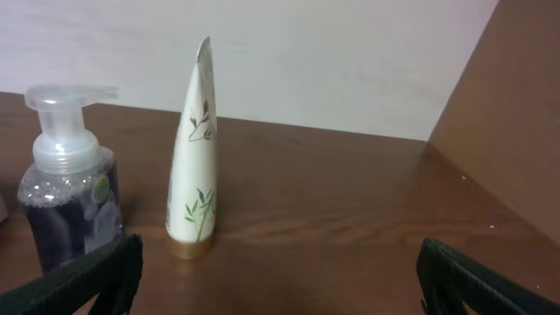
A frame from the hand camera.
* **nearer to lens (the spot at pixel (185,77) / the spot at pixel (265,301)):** The spot at pixel (265,301).
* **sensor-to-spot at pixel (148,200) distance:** 355 mm.
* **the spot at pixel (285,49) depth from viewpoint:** 562 mm.
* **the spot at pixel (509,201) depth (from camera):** 527 mm.
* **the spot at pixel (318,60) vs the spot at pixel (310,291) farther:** The spot at pixel (318,60).
